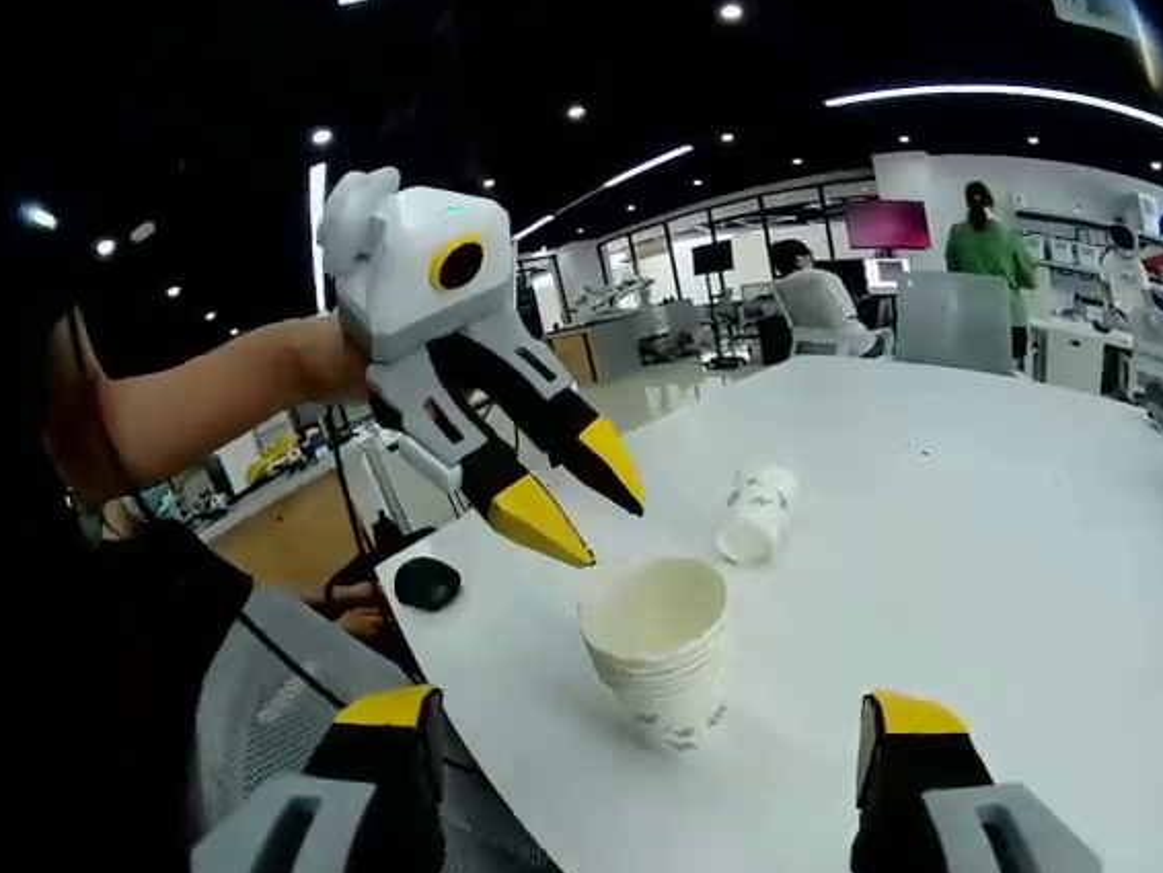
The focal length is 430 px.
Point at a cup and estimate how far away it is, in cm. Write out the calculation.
Pixel: (761, 496)
Edges: (740, 564), (770, 468)
Apparent size = sqrt((770 - 740)**2 + (564 - 468)**2) = 101 px
True size ~ 9.5 cm
Distance = focal length * true size / apparent size = 430 * 9.5 / 101 = 40.4 cm
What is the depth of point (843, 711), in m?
0.226
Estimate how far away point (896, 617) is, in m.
0.282
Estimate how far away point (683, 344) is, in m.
5.057
